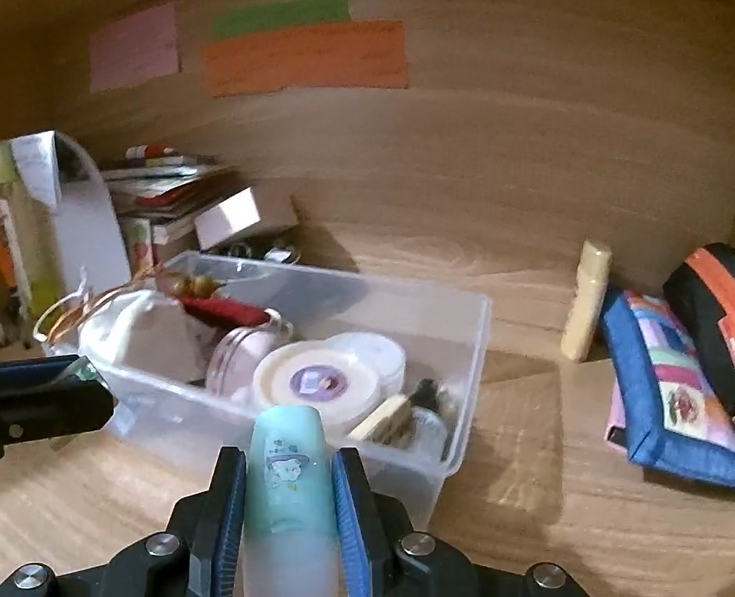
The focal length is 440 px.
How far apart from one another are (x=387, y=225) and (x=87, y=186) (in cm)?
28.6

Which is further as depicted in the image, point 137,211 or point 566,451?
point 137,211

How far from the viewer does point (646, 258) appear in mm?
342

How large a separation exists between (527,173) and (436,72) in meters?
0.115

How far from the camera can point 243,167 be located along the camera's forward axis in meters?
0.430

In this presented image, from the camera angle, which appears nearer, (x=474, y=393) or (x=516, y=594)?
(x=516, y=594)

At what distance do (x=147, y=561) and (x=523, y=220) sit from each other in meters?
0.381

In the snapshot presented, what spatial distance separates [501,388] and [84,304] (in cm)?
30.6

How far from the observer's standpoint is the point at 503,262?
1.296 feet

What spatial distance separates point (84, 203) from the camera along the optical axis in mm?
345

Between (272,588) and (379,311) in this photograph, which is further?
(379,311)

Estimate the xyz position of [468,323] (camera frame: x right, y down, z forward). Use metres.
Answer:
(0.072, 0.016, 0.302)

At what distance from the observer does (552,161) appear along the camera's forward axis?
0.342m

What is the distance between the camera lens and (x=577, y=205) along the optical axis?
35.1cm

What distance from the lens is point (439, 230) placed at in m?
0.403

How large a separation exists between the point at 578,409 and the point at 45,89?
0.710 meters

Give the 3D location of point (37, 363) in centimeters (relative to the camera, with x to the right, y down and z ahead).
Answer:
(-12.8, 2.2, 13.3)

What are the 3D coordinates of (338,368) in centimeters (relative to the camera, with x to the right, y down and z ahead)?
(-1.5, 3.7, 22.9)

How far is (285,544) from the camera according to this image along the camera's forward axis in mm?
91

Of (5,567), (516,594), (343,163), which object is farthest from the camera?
(343,163)

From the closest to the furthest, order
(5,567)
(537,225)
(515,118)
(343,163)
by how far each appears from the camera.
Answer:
1. (5,567)
2. (515,118)
3. (537,225)
4. (343,163)

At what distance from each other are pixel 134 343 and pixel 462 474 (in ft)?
0.672

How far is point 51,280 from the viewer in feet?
1.303
